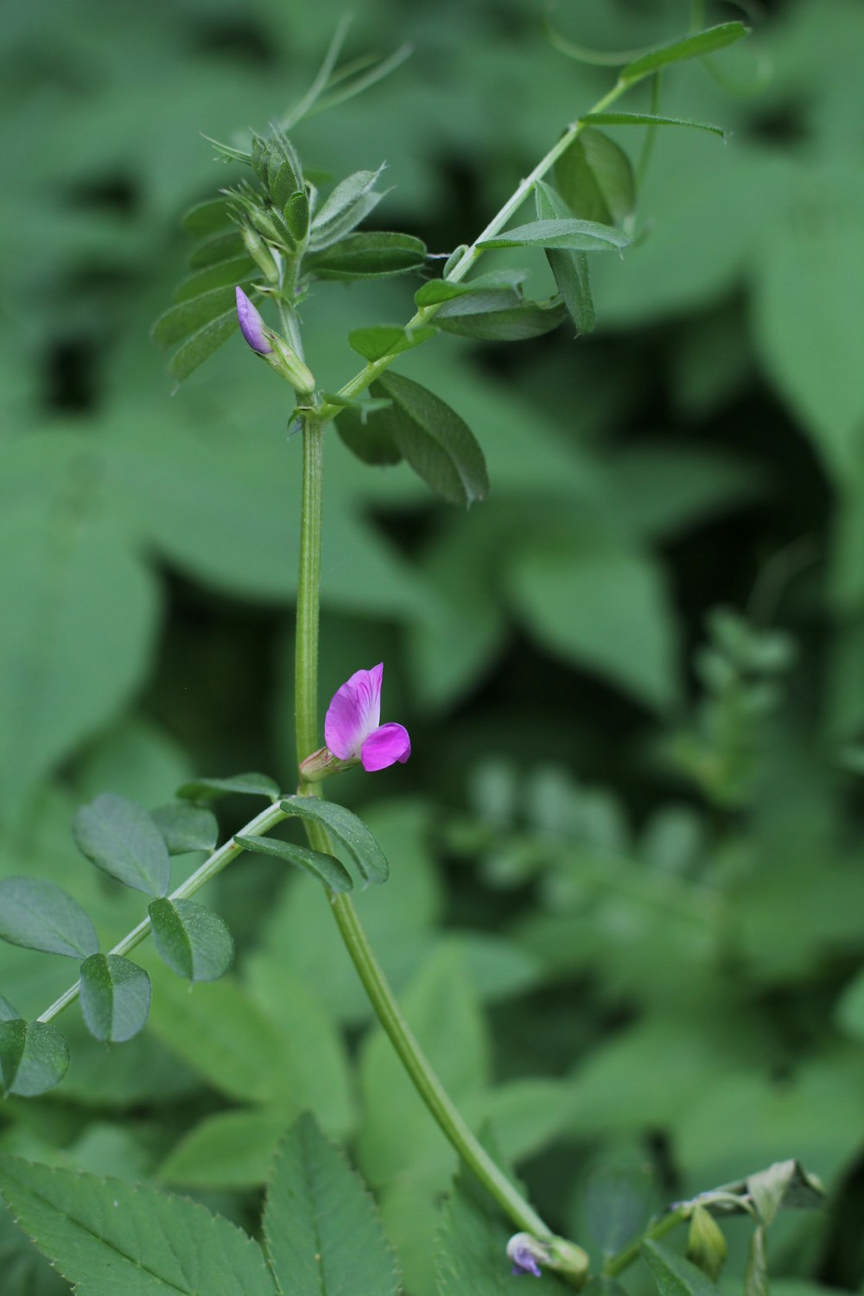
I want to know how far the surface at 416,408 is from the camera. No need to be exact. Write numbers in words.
Two hundred seventy-seven millimetres.

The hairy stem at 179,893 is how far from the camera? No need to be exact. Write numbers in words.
Two hundred sixty-four millimetres.

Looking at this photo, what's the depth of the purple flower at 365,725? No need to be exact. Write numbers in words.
Two hundred fifty millimetres.

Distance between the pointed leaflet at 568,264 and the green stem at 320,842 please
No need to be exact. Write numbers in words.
Ninety millimetres.

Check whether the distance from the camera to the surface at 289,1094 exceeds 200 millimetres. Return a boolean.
True

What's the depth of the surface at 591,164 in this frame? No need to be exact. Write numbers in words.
Two hundred ninety-nine millimetres.

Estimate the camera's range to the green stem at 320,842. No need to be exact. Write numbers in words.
Two hundred sixty-eight millimetres.

